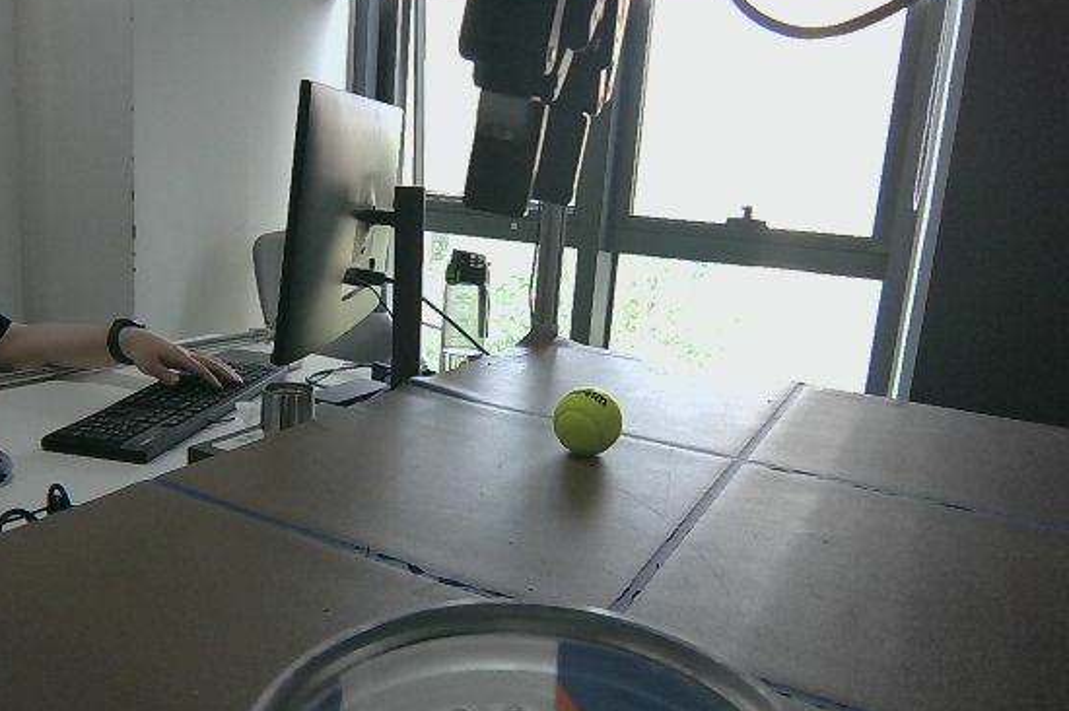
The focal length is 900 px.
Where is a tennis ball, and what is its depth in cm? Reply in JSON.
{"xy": [587, 412], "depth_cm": 86.1}
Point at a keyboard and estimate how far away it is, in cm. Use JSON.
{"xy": [160, 416], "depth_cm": 119.0}
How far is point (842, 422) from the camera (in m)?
1.07
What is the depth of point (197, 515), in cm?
69.1
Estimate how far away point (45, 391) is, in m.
1.34
